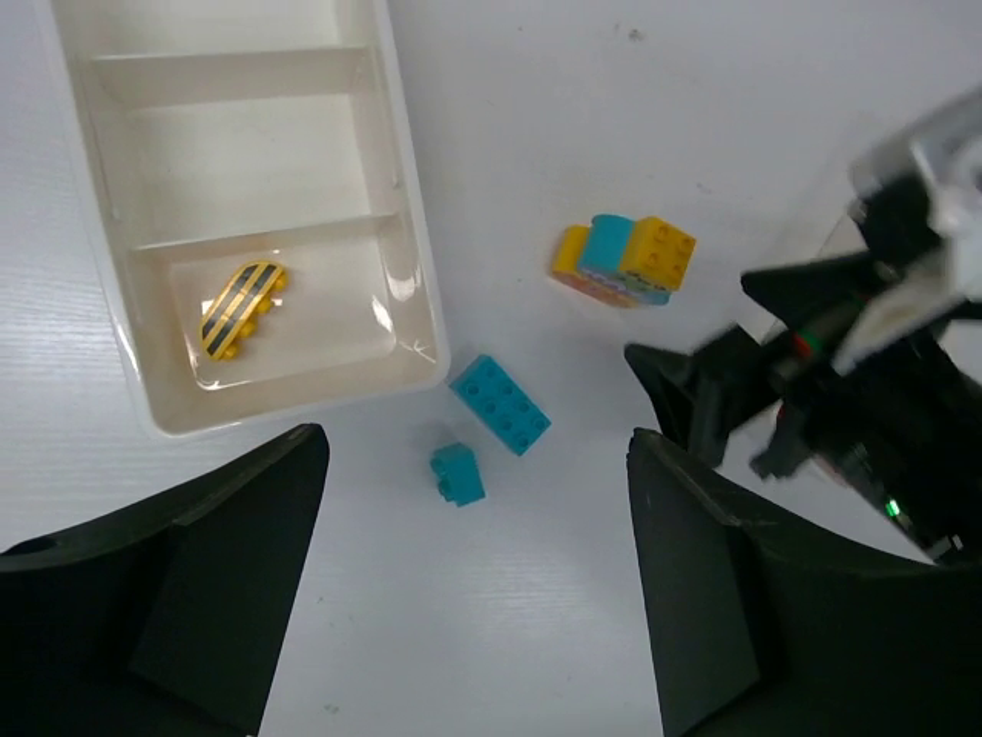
For a two-finger grasp, how wide is the chunky cyan studded plastic brick seen at <485, 387> (cm)? Roughly is fine.
about 3cm
how far apart the yellow brick seen at <660, 249> and the long white divided plastic tray seen at <240, 126>
I need it in cm. Roughly is fine.
about 25cm
Quick one: the chunky cyan studded plastic brick seen at <485, 387> or the yellow brick seen at <660, 249>, which is farther out from the camera?
the chunky cyan studded plastic brick
2cm wide hole, the yellow brick seen at <660, 249> pass or not
Answer yes or no.
no
Actual length of the chunky cyan studded plastic brick seen at <485, 387>, please. I need it in cm. Roughly is fine.
about 6cm
